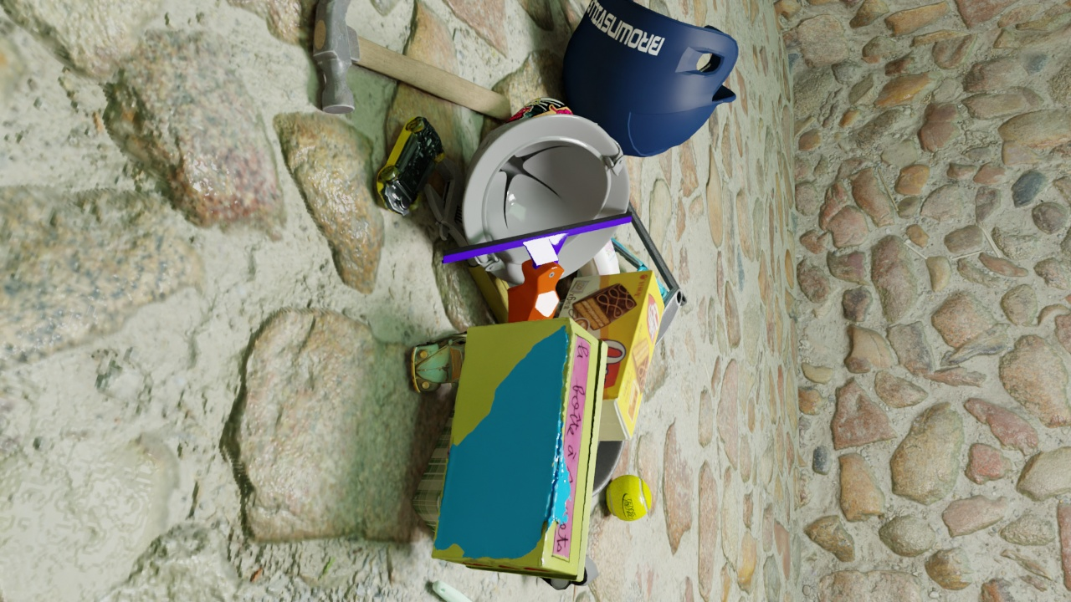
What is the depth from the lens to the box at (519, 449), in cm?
69.5
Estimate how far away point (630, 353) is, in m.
0.867
